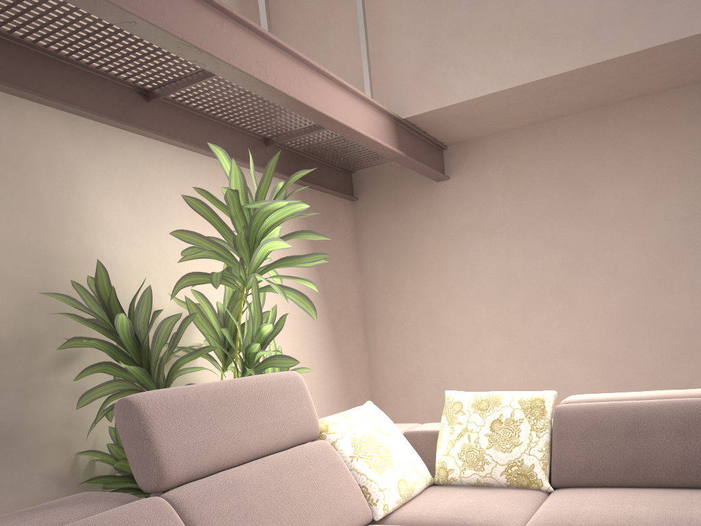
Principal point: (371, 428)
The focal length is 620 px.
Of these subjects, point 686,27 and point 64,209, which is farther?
point 686,27

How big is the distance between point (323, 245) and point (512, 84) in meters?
1.48

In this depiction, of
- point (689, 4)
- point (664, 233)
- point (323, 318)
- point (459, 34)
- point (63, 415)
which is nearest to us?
point (63, 415)

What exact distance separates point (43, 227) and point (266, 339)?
37.2 inches

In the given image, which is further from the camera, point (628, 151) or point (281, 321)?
point (628, 151)

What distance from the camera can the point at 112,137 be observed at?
262cm

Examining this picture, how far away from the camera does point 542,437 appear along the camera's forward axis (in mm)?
2481

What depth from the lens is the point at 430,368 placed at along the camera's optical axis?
4.37m

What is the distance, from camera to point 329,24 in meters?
3.58

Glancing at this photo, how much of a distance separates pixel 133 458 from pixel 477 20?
2.94 metres

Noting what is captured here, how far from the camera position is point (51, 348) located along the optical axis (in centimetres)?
235

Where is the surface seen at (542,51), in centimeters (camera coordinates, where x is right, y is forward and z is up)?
(85, 308, 188)

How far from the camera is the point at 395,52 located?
3.43 meters

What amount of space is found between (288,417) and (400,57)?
245cm

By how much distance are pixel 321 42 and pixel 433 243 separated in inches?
53.6

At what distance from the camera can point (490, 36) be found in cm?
318

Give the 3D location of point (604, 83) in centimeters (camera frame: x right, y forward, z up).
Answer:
(122, 325, 181)

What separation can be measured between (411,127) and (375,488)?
7.78 ft

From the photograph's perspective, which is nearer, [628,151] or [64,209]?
[64,209]

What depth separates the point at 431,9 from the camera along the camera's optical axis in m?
3.30

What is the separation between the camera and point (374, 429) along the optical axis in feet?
7.93

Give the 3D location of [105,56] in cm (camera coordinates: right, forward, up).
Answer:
(-103, 241, 145)

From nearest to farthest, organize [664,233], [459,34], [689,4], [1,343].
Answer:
[1,343] < [689,4] < [459,34] < [664,233]
